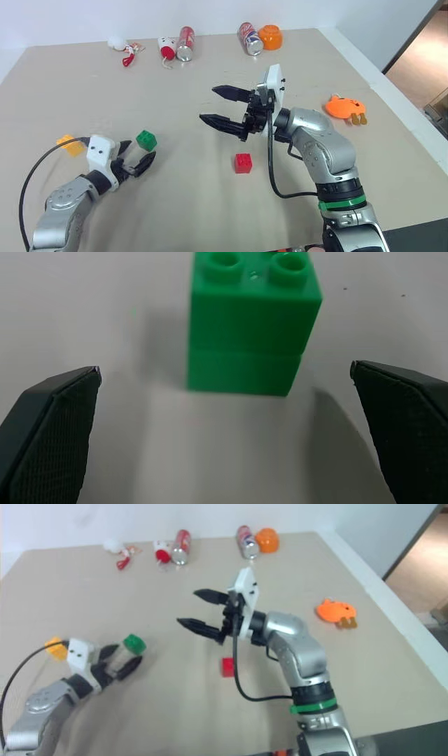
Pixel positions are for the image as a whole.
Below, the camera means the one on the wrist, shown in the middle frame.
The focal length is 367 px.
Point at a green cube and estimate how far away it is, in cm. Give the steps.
Position in the image: (253, 320)
Edge pixels: (190, 304), (318, 312)
Size in pixels = sqrt((318 - 190)^2 + (312 - 304)^2) = 128 px
True size: about 3.2 cm
Depth = focal length * true size / size in pixels = 367 * 3.2 / 128 = 9.2 cm
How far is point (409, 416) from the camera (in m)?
0.074
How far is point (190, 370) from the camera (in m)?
0.110
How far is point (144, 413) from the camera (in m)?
0.109
